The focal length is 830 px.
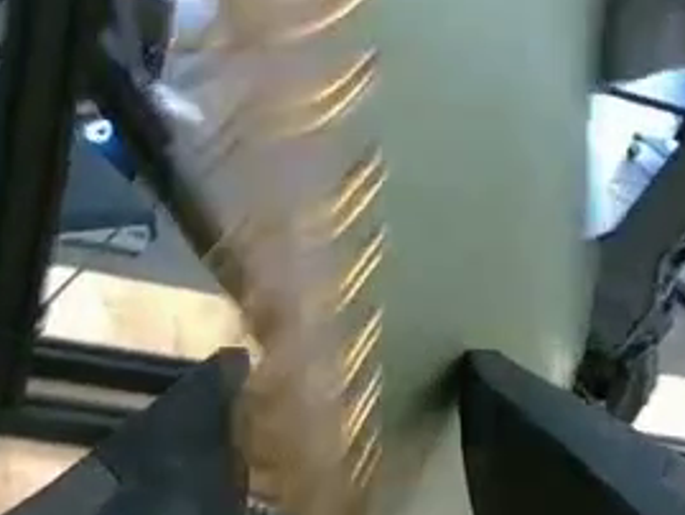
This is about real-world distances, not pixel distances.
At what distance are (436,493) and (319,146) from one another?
0.058 metres

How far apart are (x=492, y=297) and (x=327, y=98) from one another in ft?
0.164

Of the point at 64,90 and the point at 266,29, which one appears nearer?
the point at 266,29

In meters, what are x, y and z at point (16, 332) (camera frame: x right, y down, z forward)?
(-0.170, 0.039, 0.423)

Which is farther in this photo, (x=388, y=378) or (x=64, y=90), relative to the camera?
(x=64, y=90)

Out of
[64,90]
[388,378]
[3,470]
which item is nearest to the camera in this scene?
[388,378]

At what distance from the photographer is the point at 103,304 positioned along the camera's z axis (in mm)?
596

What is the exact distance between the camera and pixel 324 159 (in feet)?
0.260

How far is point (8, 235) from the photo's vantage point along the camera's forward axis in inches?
15.23

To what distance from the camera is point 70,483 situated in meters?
0.068

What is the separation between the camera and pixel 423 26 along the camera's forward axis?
8.9 cm

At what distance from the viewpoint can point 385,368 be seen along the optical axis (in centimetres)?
9.5

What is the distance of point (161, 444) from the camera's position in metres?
0.076

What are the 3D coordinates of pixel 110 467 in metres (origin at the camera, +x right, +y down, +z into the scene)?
(-0.020, 0.018, 0.071)

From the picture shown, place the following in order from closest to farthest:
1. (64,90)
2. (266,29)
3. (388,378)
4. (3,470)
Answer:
1. (266,29)
2. (388,378)
3. (64,90)
4. (3,470)

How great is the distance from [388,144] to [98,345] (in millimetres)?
473

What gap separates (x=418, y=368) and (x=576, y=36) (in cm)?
6.4

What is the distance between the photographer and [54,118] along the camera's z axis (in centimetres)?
35.7

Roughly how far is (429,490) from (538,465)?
0.110 feet

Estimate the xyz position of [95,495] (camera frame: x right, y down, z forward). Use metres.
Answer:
(-0.020, 0.019, 0.066)

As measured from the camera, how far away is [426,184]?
9.6 cm

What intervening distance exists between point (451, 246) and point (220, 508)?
4.3 centimetres

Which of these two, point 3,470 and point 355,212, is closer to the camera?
point 355,212
